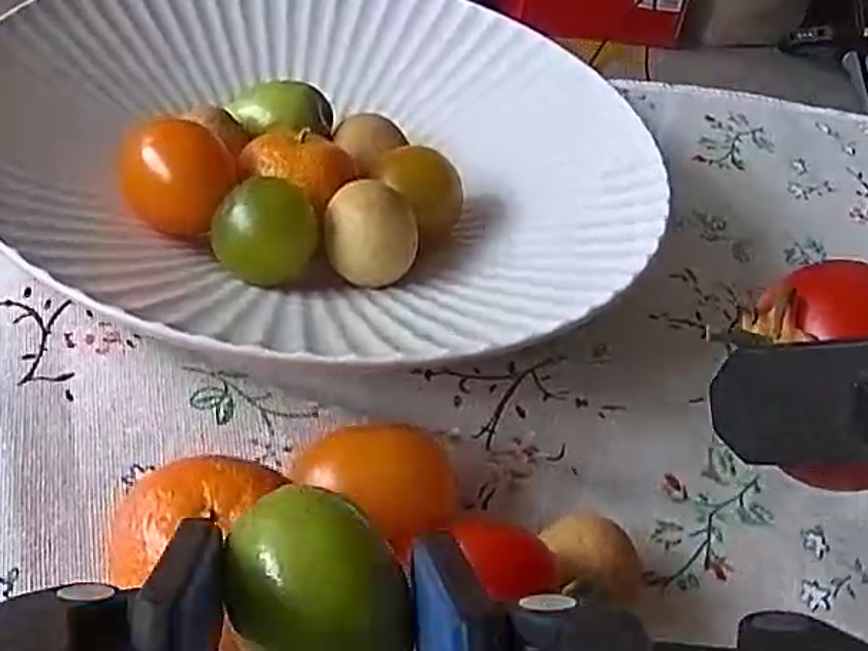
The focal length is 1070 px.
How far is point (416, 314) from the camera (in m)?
0.260
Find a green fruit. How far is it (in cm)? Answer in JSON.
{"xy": [318, 594], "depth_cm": 13.8}
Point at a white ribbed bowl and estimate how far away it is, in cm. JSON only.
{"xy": [564, 175], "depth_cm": 31.3}
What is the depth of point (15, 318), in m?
0.269
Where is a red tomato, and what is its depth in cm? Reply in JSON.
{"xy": [501, 542], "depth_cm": 20.0}
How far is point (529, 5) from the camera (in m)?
1.226
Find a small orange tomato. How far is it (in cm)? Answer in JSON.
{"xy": [175, 169], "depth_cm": 27.6}
